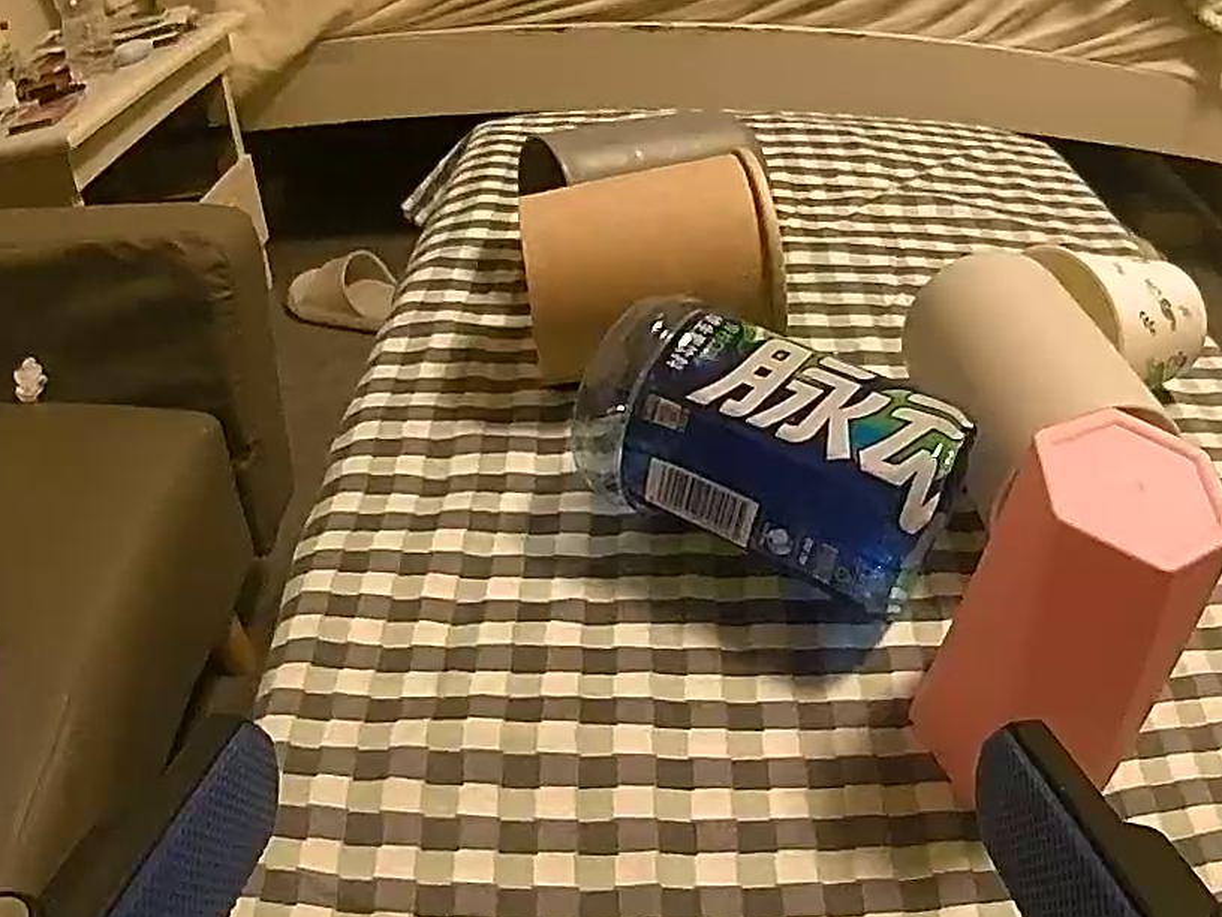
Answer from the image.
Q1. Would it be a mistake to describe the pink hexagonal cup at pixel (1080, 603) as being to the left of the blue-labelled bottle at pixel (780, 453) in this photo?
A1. yes

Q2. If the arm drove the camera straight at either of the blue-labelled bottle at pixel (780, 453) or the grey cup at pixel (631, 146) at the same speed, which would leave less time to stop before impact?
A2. the blue-labelled bottle

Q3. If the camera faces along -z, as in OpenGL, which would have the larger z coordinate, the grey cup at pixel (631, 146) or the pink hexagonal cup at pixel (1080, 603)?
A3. the pink hexagonal cup

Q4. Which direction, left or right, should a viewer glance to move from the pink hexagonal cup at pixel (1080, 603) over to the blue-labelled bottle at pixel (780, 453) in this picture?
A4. left

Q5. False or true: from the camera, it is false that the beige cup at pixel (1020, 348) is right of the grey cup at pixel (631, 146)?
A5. false

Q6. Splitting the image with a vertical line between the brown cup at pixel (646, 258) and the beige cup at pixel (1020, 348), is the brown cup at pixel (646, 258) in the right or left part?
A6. left

